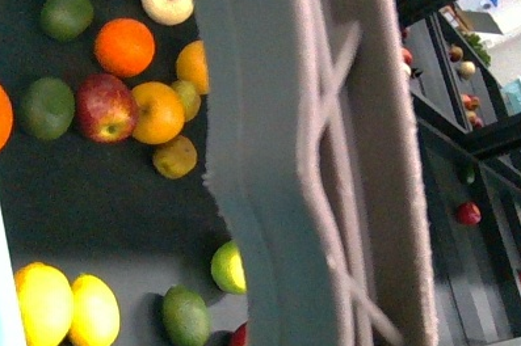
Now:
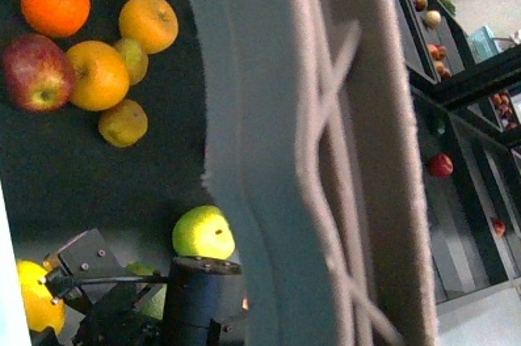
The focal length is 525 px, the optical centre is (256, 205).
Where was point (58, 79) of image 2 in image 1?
[125, 115]
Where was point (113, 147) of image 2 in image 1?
[165, 178]
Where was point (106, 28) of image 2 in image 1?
[167, 70]
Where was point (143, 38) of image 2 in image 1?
[197, 80]
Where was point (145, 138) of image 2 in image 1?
[193, 171]
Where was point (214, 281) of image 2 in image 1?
hidden
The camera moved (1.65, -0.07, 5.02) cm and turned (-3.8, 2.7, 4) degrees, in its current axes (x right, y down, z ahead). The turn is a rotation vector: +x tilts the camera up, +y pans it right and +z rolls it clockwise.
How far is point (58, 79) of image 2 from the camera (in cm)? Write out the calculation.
In image 1: (125, 115)
Lens distortion: small
Without the rotation = (125, 115) rotated by (3.8, -2.7, -4) degrees = (89, 88)
Disparity in x = 89 - 58 = 31 px
Pixels from centre = 89 - 256 = -167 px
Depth = (focal length · move right - pixels from centre · move ahead) / disparity = (525 · 1.65 - (-167) · 5.02) / 31 = (866.25 - (-838.34)) / 31 = 1704.59 / 31 = 55.0 cm
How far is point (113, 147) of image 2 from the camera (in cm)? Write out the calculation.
In image 1: (165, 178)
Lens distortion: small
Without the rotation = (165, 178) rotated by (3.8, -2.7, -4) degrees = (136, 150)
Disparity in x = 136 - 113 = 23 px
Pixels from centre = 136 - 256 = -120 px
Depth = (focal length · move right - pixels from centre · move ahead) / disparity = (525 · 1.65 - (-120) · 5.02) / 23 = (866.25 - (-602.4)) / 23 = 1468.65 / 23 = 63.9 cm
